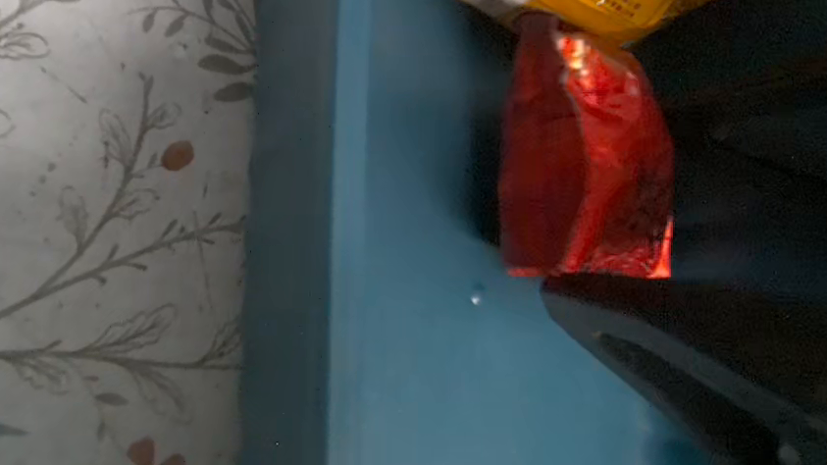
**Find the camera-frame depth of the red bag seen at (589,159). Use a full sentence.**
Relative to the camera, the red bag seen at (589,159) sits at a depth of 14.9 centimeters.

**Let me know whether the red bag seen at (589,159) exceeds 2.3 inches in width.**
No.

